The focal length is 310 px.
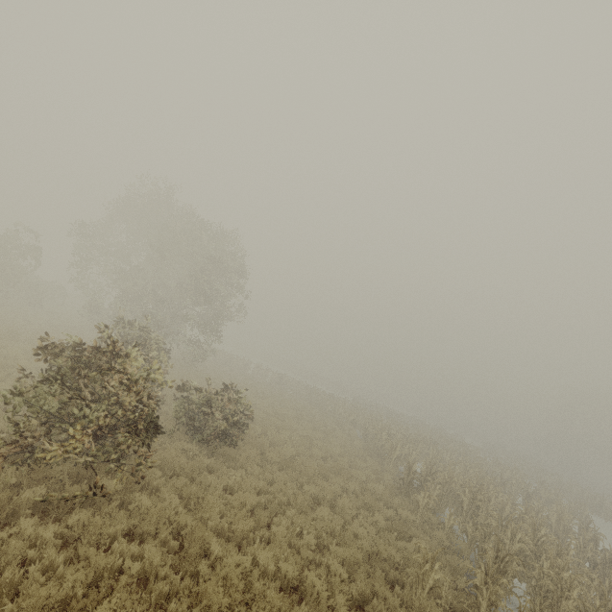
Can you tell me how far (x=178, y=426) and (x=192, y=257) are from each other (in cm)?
1554

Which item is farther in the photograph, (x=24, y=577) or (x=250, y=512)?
(x=250, y=512)

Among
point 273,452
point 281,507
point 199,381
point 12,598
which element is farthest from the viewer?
point 199,381

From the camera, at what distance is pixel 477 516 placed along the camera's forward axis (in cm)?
1269

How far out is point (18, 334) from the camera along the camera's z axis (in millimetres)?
16442

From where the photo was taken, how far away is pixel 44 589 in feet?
13.9

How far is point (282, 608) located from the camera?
17.0ft

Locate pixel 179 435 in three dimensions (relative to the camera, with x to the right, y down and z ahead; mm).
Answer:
(-4536, 4638, 10960)

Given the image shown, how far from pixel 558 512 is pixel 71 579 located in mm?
20387

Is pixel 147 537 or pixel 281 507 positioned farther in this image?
pixel 281 507

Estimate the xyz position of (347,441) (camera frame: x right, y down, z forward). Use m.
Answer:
(2.59, 8.56, 19.37)

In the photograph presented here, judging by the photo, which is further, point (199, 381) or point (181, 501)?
point (199, 381)

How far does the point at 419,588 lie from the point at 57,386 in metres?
9.19

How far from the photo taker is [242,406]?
12.1m

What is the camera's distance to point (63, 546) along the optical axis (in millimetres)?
5605

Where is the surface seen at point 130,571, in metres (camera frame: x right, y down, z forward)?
(-3.16, 4.76, 5.50)

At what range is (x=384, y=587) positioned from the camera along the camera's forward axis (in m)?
6.64

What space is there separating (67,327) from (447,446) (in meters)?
34.4

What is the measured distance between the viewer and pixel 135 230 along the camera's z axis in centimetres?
2776

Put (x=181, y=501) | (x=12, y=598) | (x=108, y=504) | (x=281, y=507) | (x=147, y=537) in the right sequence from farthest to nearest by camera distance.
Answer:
1. (x=281, y=507)
2. (x=181, y=501)
3. (x=108, y=504)
4. (x=147, y=537)
5. (x=12, y=598)
